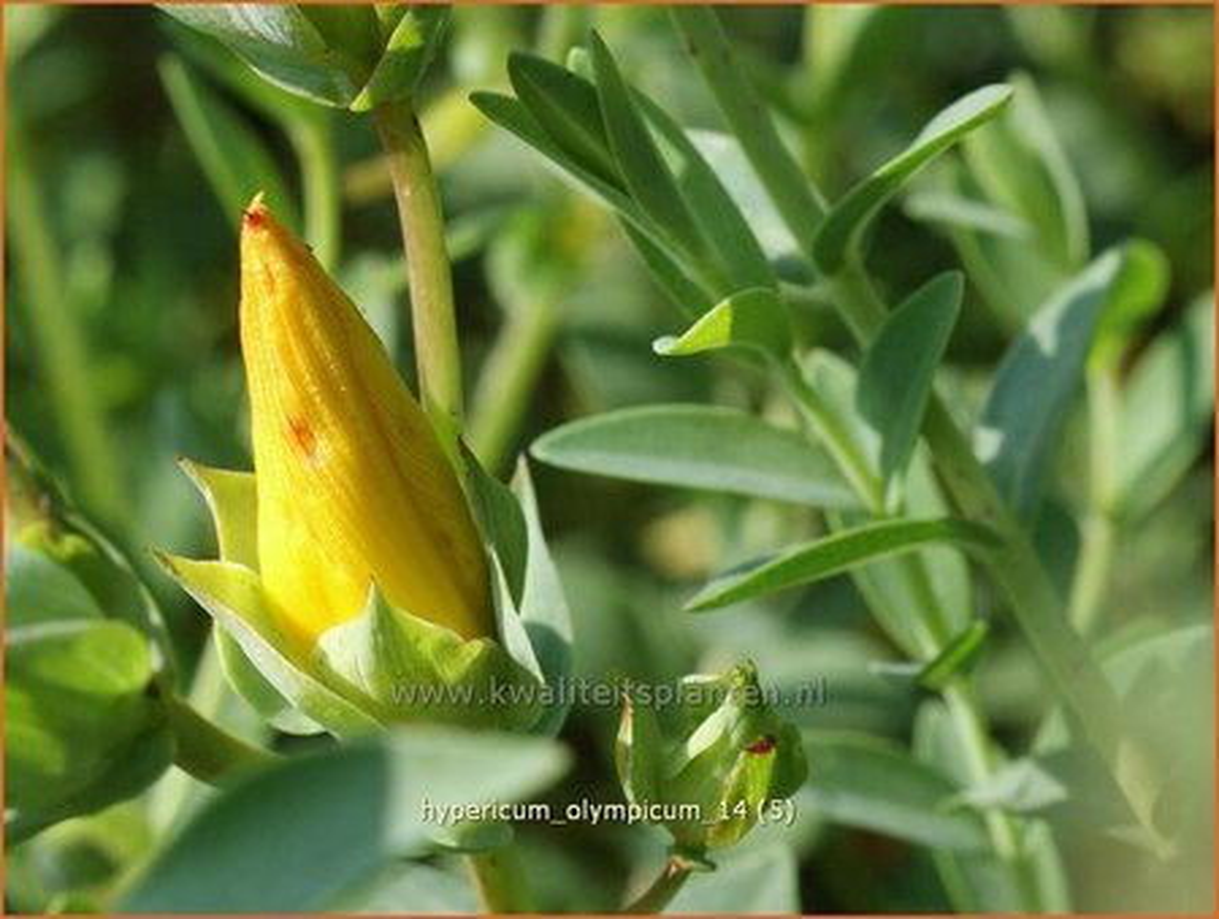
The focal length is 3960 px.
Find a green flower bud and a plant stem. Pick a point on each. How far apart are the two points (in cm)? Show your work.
Green flower bud: at (711, 760), depth ≈ 17.4 cm
Plant stem: at (944, 440), depth ≈ 19.0 cm
Offset across the image ≈ 1.8 cm
Depth offset = 19.0 - 17.4 = 1.6 cm
Total distance = √(offset across the image² + depth offset²) = √(1.8² + 1.6²) = 2.4 cm
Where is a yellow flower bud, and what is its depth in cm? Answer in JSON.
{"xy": [345, 459], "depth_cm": 16.8}
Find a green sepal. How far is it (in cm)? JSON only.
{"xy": [426, 670], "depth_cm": 17.1}
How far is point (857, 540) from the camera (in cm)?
18.2
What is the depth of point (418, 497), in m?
0.17
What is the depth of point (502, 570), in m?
0.17
